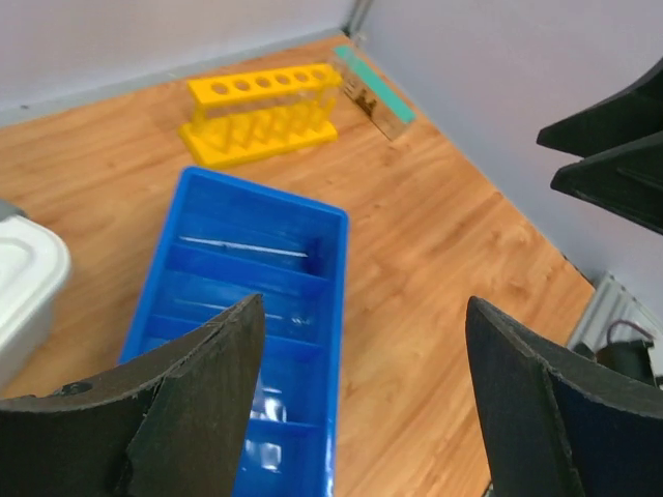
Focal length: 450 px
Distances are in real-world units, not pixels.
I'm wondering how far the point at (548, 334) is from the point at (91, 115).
73.6 centimeters
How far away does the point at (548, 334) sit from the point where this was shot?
69.4 centimeters
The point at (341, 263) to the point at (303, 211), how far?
8.5 centimeters
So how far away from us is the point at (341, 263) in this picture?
51.9 centimeters
